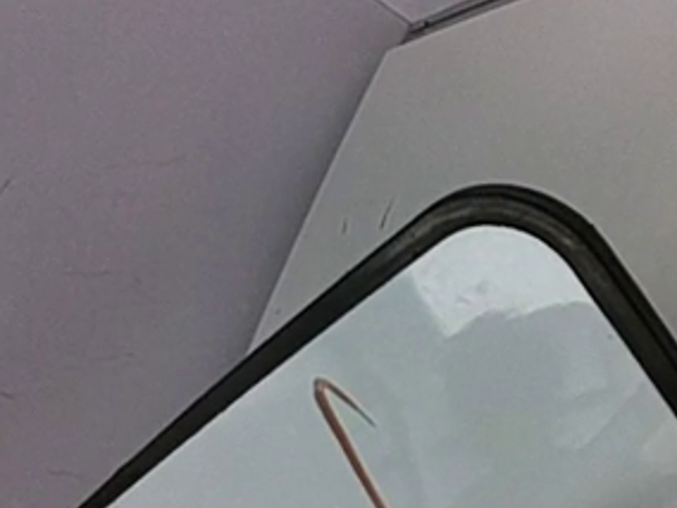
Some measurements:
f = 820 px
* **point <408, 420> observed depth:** 0.149m.
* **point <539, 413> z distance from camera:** 0.133m.
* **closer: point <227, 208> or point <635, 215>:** Point <635, 215>.
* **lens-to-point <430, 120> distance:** 0.632m.
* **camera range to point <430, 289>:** 0.135m.
